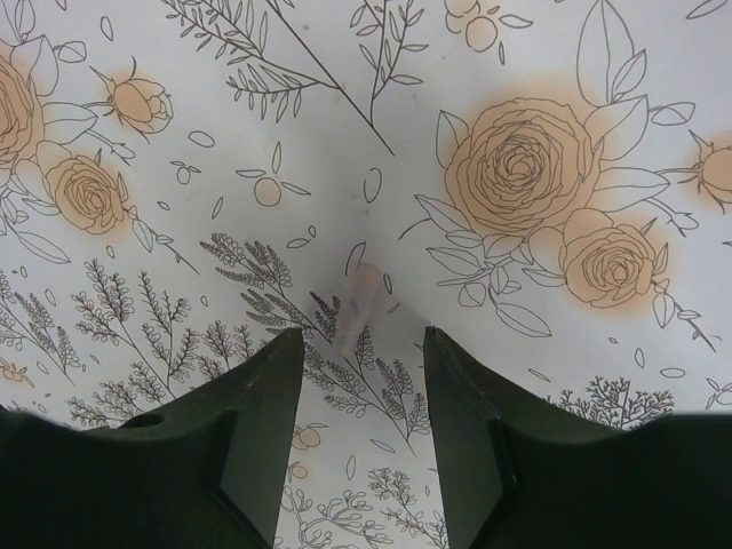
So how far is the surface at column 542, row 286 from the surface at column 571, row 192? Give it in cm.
3.0 cm
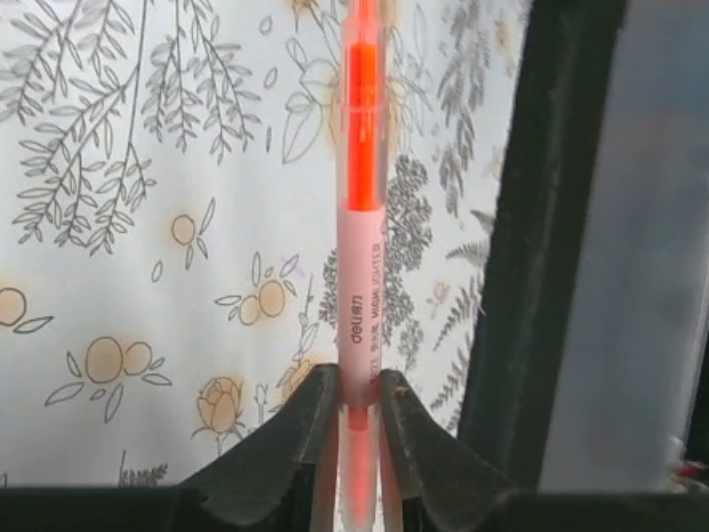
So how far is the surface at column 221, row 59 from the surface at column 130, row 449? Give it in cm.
11.6 cm
